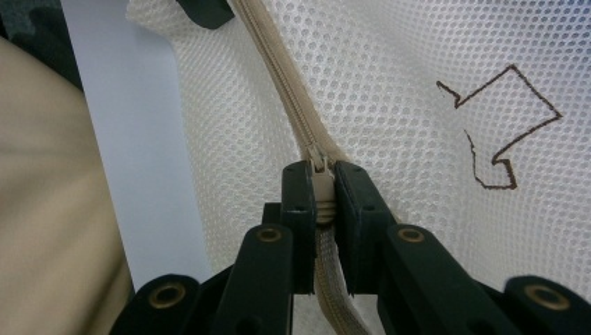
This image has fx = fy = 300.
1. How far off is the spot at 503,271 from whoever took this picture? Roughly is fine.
Around 5 in.
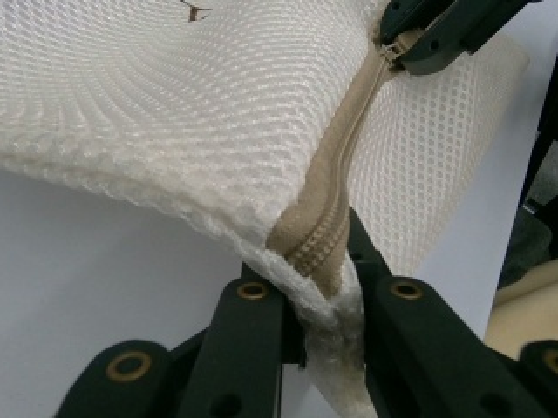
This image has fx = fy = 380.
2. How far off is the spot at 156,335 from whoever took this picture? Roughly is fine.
Around 5 in.
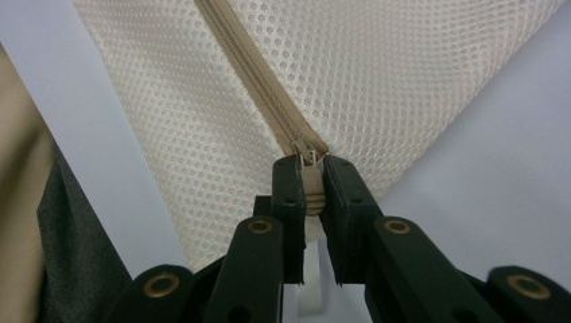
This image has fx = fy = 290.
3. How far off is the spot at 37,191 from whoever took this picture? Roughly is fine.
Around 7 in.
